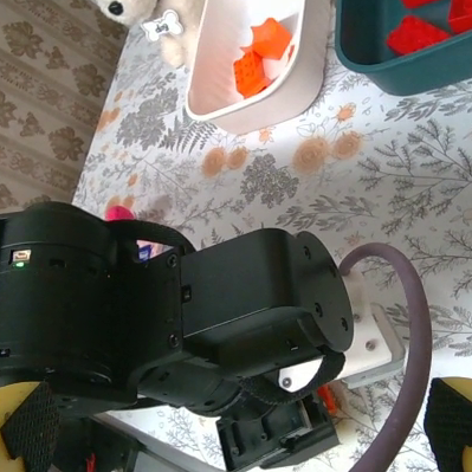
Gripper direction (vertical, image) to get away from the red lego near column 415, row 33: down.
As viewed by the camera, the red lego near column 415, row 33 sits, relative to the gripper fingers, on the right.
